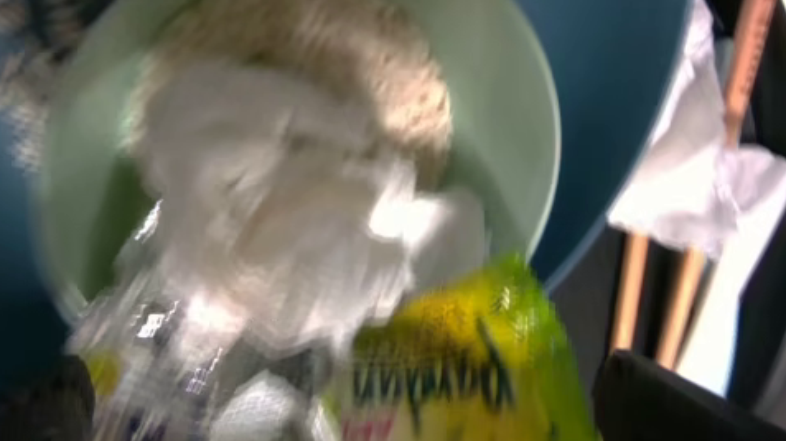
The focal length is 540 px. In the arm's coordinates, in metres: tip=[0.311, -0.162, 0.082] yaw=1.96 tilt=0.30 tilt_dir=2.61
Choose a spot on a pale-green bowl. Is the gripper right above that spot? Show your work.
Pale-green bowl: at (475, 25)
Where the gripper would land: (294, 263)
Error right in the image ≈ 0.041 m
Error up in the image ≈ 0.062 m
Image right, in the arm's axes = (cos(yaw), sin(yaw)) = (cos(1.96), sin(1.96)) = (-0.379, 0.925)
Image up, in the arm's axes = (-sin(yaw), cos(yaw)) = (-0.925, -0.379)
Move = error right * image right + error up * image up = 0.041 * (-0.379, 0.925) + 0.062 * (-0.925, -0.379) = (-0.073, 0.014) m
Target = tip + move = (0.311, -0.162) + (-0.073, 0.014) = (0.238, -0.148) m
Length of the move = sqrt((-0.073)^2 + 0.014^2) = 0.074 m
Lined up (within 0.02 m)? 0.074 >= 0.02, so no
